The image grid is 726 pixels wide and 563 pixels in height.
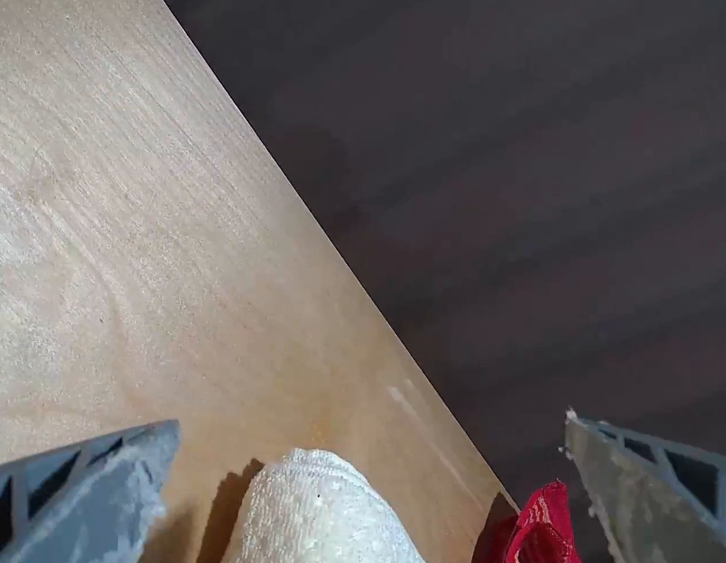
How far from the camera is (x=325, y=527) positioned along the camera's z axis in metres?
0.186

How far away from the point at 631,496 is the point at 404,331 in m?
0.975

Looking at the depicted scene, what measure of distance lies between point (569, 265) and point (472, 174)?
0.733 ft

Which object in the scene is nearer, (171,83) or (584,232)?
(171,83)

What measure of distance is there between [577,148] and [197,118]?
2.195ft

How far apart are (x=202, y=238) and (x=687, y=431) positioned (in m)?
1.062

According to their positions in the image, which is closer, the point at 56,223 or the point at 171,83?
the point at 56,223

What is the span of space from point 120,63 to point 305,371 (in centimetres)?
17.6

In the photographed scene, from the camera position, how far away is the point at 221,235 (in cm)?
27.5

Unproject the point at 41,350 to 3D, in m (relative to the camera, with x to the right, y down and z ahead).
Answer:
(-0.105, 0.023, 0.179)

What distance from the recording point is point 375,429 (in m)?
0.327

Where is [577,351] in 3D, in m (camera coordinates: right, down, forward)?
(0.385, 0.128, 0.987)

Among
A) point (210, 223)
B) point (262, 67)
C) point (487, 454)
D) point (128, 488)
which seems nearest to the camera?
point (128, 488)

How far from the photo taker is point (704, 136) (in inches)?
29.65

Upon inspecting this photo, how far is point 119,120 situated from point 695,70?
0.766 metres

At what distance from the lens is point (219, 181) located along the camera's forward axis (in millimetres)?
290

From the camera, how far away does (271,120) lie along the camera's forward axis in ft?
2.947

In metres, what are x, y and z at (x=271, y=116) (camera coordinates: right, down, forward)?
(-0.148, -0.265, 0.894)

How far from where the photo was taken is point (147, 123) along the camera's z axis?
10.24 inches

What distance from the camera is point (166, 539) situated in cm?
19.1

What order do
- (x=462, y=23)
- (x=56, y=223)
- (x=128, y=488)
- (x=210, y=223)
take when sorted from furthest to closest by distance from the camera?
(x=462, y=23), (x=210, y=223), (x=56, y=223), (x=128, y=488)

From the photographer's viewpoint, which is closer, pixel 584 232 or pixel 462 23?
pixel 462 23

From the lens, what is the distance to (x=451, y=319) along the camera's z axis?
102.2 centimetres
